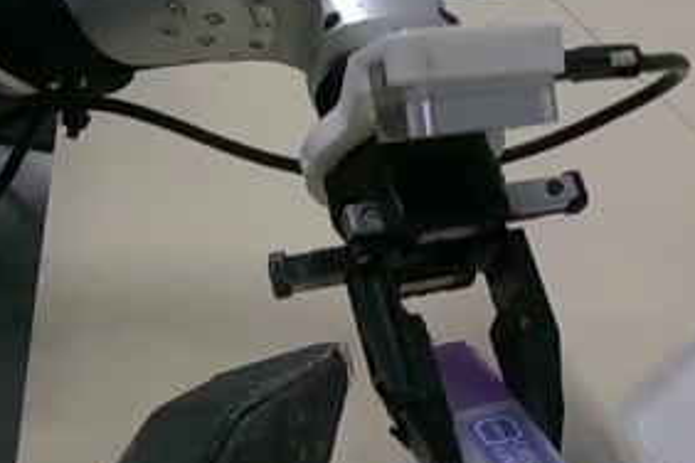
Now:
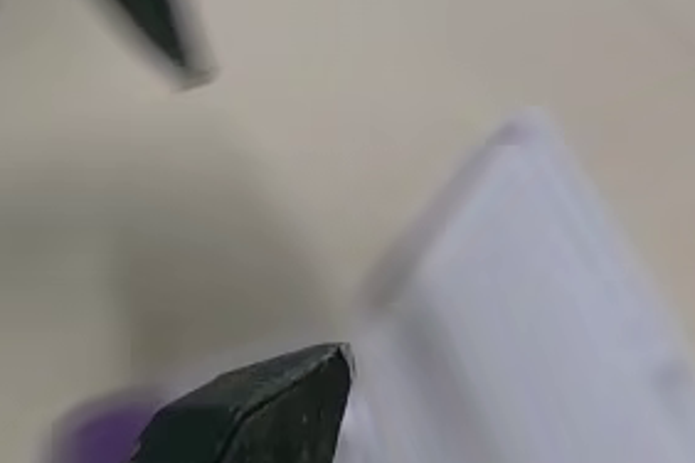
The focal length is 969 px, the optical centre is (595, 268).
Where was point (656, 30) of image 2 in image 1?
out of view
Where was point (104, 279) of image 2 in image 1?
hidden
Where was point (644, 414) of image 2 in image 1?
out of view
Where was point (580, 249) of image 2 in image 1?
out of view
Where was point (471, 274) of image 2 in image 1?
out of view
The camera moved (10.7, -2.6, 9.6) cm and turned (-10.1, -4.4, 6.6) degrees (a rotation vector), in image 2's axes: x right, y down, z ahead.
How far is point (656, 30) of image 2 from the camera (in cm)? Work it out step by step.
In image 1: out of view, so can't triangulate
Depth by eye: about 40.3 cm
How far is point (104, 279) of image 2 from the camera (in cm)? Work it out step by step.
In image 1: hidden, so can't triangulate
Depth by eye: about 32.7 cm
